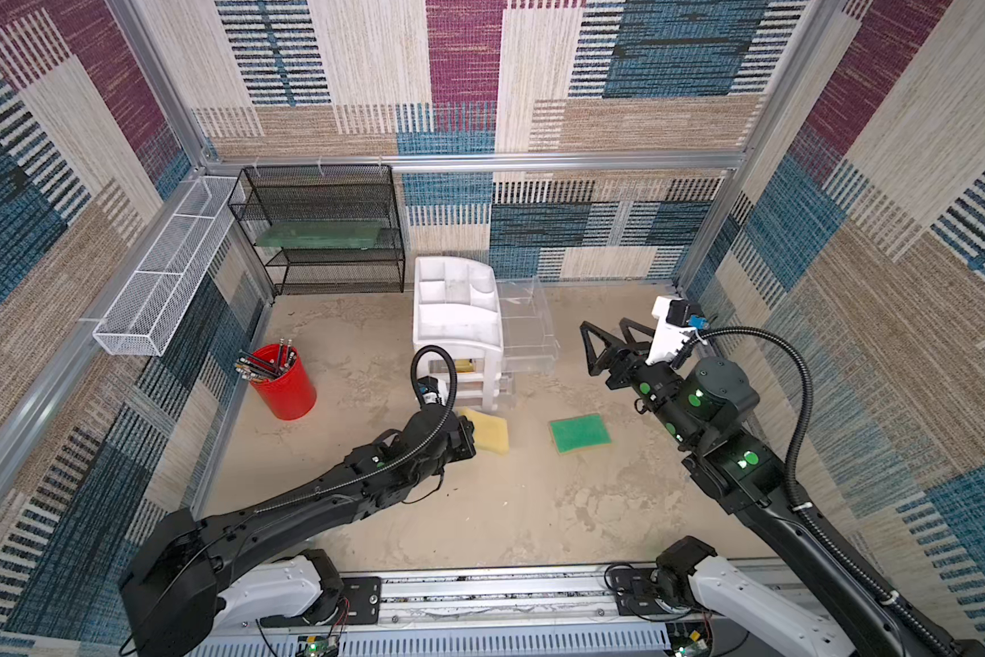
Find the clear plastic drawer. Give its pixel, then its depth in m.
(530, 345), 0.940 m
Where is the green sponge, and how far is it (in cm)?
(575, 433), 93.0 cm
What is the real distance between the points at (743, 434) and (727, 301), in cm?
66.4
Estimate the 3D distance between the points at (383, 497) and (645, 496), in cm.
57.1
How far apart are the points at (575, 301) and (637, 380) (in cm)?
63.8
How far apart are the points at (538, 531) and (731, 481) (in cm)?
43.1
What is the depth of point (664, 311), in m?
0.560
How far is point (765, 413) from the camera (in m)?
0.953
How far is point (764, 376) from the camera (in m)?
0.955
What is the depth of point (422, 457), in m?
0.611
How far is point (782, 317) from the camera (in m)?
0.898
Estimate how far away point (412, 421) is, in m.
0.596
